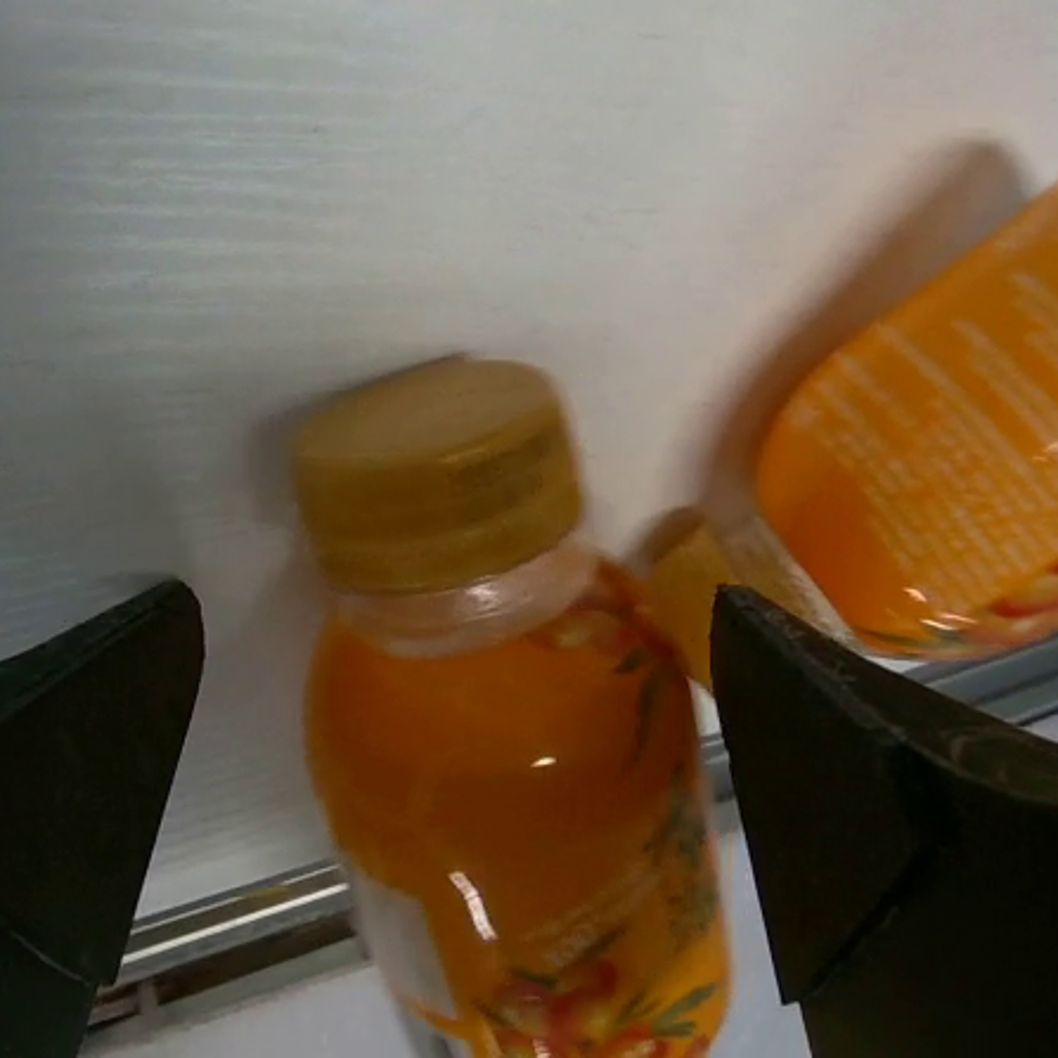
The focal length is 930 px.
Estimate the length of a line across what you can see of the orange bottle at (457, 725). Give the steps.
True size ≈ 5.6 cm
Endpoints: (309, 748), (688, 690)
Size in the image = √((688 - 309)² + (748 - 690)²) = 383 px
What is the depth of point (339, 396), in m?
0.142
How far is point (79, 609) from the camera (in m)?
0.140
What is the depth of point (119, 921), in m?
0.118
